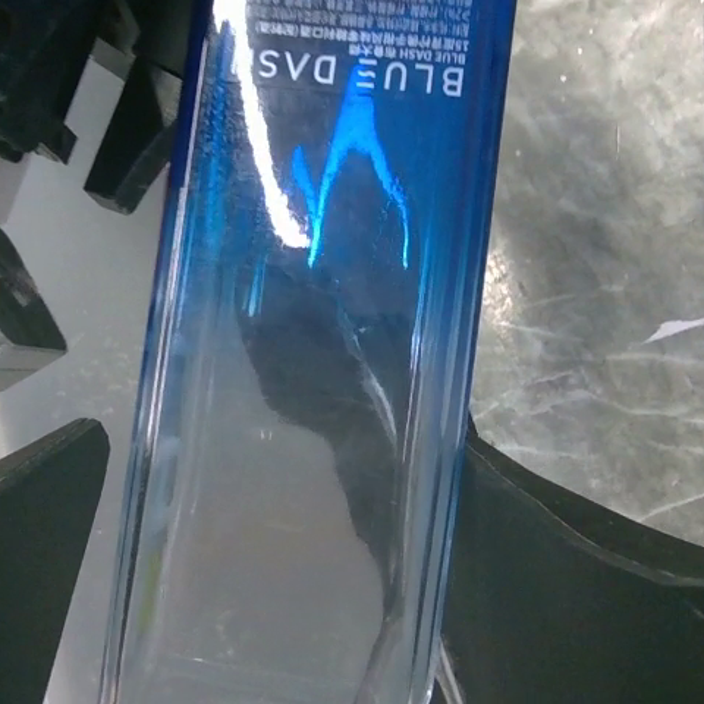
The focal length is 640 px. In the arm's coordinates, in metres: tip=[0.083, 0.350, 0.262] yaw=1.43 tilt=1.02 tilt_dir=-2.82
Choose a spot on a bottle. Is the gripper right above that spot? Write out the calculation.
Bottle: at (301, 424)
Spot straight below the gripper: (264, 428)
Offset right in the image: about 0.029 m
Offset up in the image: about 0.005 m
Image right, in the arm's axes = (cos(yaw), sin(yaw)) = (cos(1.43), sin(1.43)) = (0.140, 0.990)
Image up, in the arm's axes = (-sin(yaw), cos(yaw)) = (-0.990, 0.140)
Move = offset right * image right + offset up * image up = 0.029 * (0.140, 0.990) + 0.005 * (-0.990, 0.140) = (-0.001, 0.029) m
New position = tip + move = (0.083, 0.350) + (-0.001, 0.029) = (0.082, 0.379) m
Length of the move = sqrt((-0.001)^2 + 0.029^2) = 0.029 m
Lined up (within 0.02 m)? 0.029 >= 0.02, so no
